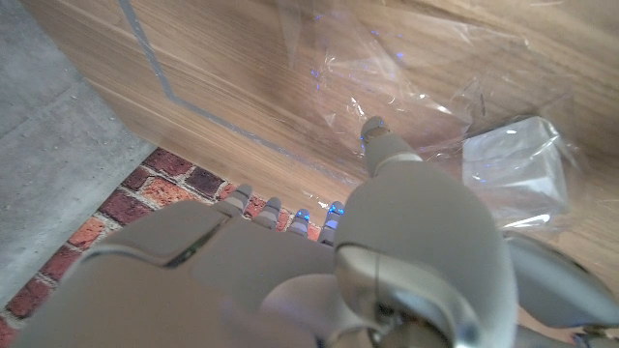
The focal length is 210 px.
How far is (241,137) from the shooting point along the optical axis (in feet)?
1.217

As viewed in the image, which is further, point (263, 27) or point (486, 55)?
point (263, 27)

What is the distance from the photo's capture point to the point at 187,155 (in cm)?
54.6

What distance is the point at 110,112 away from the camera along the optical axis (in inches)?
19.95

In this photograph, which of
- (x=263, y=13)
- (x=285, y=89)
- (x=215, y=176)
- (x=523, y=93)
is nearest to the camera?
(x=523, y=93)

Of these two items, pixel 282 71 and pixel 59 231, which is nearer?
pixel 282 71

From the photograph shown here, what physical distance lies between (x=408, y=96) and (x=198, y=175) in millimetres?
549

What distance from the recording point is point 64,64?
1.289ft

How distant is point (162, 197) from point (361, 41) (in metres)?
0.567

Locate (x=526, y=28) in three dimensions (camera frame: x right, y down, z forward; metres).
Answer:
(0.131, -0.087, 0.132)

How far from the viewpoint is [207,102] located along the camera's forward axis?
0.329m

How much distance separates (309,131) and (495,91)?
192 millimetres

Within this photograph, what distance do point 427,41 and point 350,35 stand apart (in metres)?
0.058

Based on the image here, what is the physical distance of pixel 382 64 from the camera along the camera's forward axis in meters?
0.182

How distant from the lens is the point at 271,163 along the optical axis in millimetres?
406

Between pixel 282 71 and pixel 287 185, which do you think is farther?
pixel 287 185

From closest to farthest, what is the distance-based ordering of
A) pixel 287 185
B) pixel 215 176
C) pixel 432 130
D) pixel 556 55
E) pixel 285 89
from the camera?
pixel 556 55, pixel 432 130, pixel 285 89, pixel 287 185, pixel 215 176

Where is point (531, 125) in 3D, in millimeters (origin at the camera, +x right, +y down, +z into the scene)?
(167, -40, 165)

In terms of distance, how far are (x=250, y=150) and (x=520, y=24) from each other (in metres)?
0.359

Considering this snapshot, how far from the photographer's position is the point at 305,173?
1.256 ft

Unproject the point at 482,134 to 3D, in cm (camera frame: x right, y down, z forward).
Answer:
(15.3, -3.9, 19.5)

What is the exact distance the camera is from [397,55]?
17.2 cm
